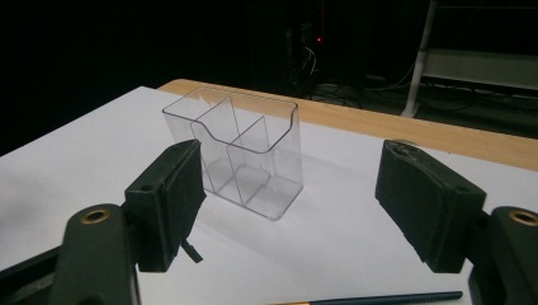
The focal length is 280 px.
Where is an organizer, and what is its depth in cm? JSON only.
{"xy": [269, 176], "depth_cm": 23.7}
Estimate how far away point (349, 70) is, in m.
1.672
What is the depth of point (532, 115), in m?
1.493
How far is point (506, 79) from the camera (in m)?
1.271
